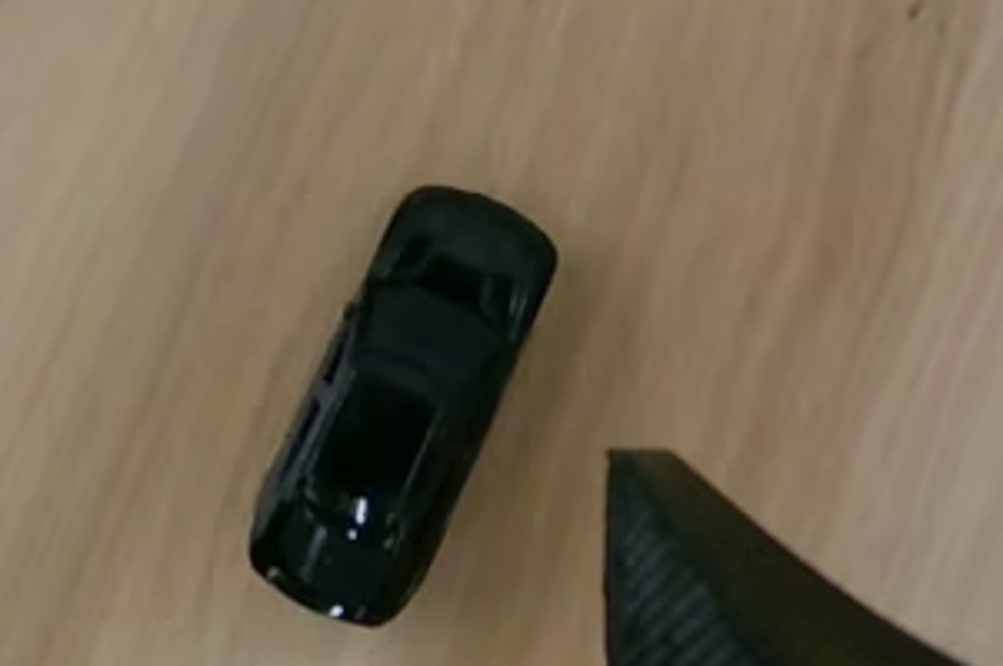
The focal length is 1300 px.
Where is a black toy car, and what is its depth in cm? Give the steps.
Location: (364, 487)
Opposite edges: (308, 603), (499, 206)
Apparent size = sqrt((499 - 308)**2 + (603 - 206)**2) = 441 px
Actual size ~ 6.5 cm
Distance from the camera = focal length * actual size / apparent size = 1300 * 6.5 / 441 = 19.2 cm
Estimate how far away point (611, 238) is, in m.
0.212
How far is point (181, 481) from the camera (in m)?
0.211
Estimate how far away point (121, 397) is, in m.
0.214
